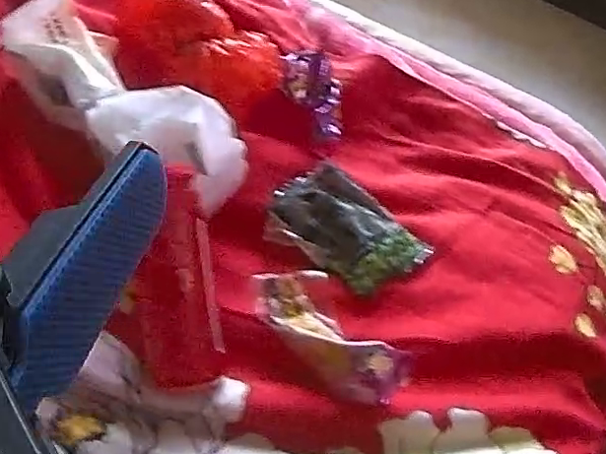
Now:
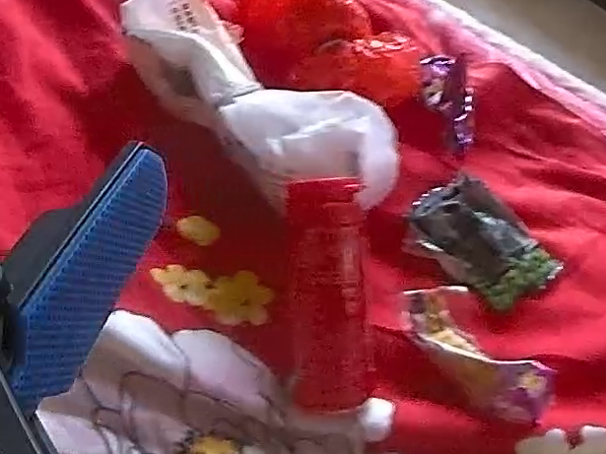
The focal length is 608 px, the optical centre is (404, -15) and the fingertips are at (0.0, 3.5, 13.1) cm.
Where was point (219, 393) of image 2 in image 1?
[84, 374]
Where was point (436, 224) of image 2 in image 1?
[294, 212]
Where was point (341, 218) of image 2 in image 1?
[172, 203]
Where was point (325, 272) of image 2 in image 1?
[160, 255]
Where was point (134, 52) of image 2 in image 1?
[17, 68]
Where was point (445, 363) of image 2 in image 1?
[298, 346]
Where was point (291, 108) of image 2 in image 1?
[139, 106]
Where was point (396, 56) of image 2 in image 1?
[251, 53]
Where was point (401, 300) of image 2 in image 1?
[255, 285]
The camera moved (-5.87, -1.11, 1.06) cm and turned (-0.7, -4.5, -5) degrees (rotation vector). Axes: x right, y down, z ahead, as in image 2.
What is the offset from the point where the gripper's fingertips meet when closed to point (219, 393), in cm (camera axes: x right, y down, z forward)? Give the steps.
Match in image 1: (84, 374)
Lens distortion: too large to triangulate
Depth: about 18.1 cm
Right of the camera: about -6.9 cm
Down from the camera: about 15.2 cm
Offset = (right, down, depth) - fingertips = (-6.9, 15.2, 18.1) - (0.0, 3.5, 13.1) = (-6.9, 11.7, 5.0) cm
Would the fingertips close on that exact spot? no
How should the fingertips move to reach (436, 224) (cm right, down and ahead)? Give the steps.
Match in image 1: (294, 212)
Lens distortion: too large to triangulate
Depth: about 28.8 cm
Right of the camera: about 1.6 cm
Down from the camera: about 12.0 cm
Offset = (right, down, depth) - fingertips = (1.6, 12.0, 28.8) - (0.0, 3.5, 13.1) = (1.6, 8.5, 15.7) cm
Would the fingertips close on that exact spot? no
